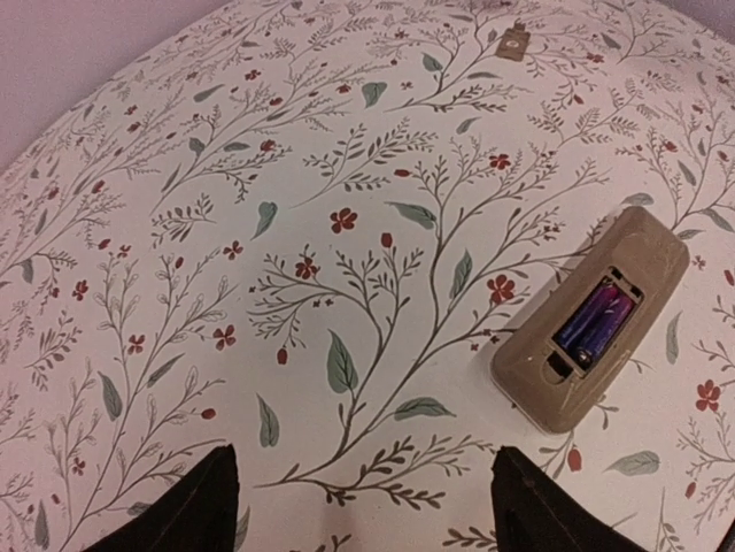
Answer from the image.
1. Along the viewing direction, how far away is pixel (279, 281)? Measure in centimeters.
Seen from the camera, pixel (279, 281) lies at a depth of 21.1 cm.
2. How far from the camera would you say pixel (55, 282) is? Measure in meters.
In this image, the depth of pixel (55, 282) is roughly 0.241 m.
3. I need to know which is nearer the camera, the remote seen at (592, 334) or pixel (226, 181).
Between the remote seen at (592, 334) and pixel (226, 181), the lens is nearest to the remote seen at (592, 334).
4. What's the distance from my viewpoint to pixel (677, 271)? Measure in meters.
From where the picture was taken, pixel (677, 271) is about 0.157 m away.
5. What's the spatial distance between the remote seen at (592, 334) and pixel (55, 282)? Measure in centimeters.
The straight-line distance between the remote seen at (592, 334) and pixel (55, 282) is 35.2 cm.
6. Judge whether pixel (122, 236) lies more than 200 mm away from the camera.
Yes
